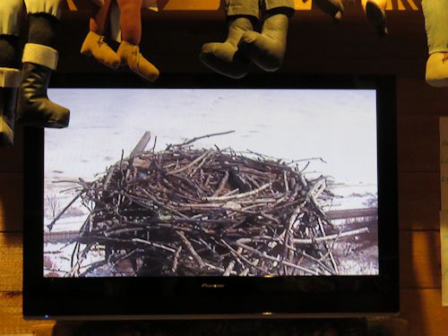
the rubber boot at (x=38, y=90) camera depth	2.15 metres
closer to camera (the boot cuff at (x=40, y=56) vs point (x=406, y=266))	the boot cuff at (x=40, y=56)
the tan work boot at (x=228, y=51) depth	2.16 metres
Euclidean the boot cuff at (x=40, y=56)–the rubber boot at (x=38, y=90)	0.08 metres
